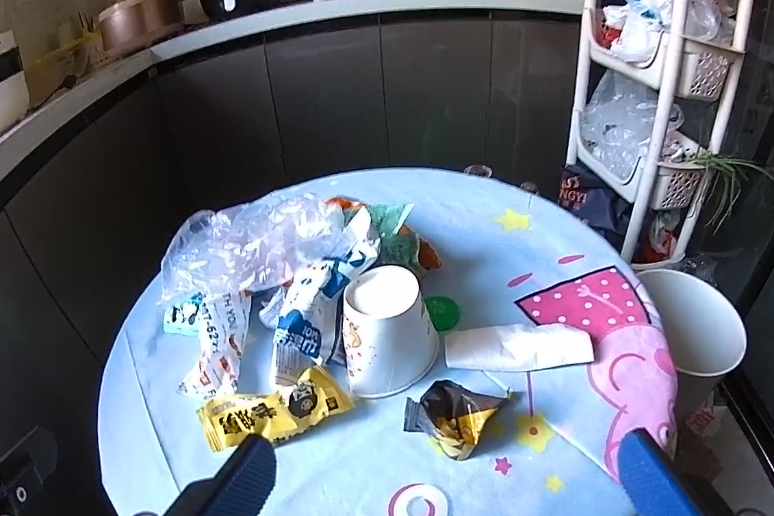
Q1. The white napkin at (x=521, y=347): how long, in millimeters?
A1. 123 mm

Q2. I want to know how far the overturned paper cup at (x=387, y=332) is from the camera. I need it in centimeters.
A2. 27.6 cm

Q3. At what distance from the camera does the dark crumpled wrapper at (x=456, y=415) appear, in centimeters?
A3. 26.9 cm

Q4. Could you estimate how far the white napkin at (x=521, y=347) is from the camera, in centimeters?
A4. 33.4 cm

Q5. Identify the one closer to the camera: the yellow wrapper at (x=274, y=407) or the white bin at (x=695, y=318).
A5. the yellow wrapper

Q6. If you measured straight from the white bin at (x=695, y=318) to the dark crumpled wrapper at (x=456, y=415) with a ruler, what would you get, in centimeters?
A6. 49.0 cm

